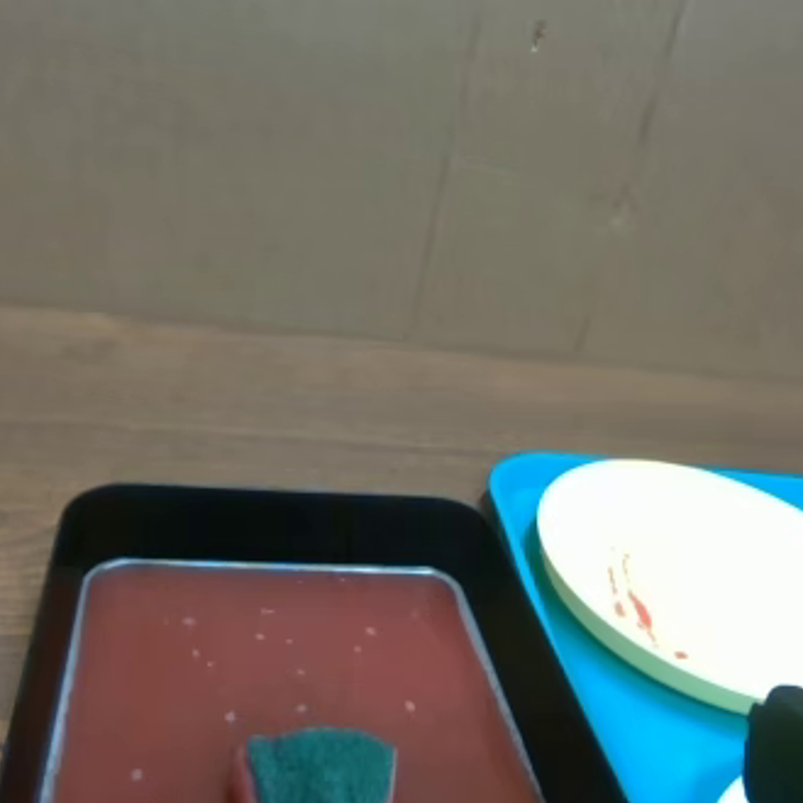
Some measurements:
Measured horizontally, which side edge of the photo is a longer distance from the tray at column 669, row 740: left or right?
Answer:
left
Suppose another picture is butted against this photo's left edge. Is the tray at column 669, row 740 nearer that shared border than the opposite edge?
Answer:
no
